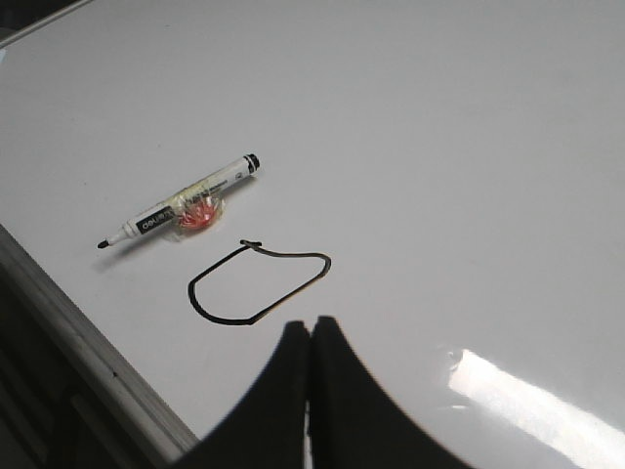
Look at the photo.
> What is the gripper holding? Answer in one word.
Nothing
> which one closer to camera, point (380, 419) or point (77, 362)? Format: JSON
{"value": "point (380, 419)"}
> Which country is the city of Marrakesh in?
Morocco
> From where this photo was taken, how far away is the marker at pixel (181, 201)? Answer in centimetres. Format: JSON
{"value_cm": 37.2}
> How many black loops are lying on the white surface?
Just one
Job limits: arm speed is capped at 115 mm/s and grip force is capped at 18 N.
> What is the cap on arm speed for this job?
The arm speed is capped at 115 mm/s.
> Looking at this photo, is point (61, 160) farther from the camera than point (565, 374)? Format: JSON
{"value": true}
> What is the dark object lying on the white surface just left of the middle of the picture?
It is a thin black band or cord bent into a loop.
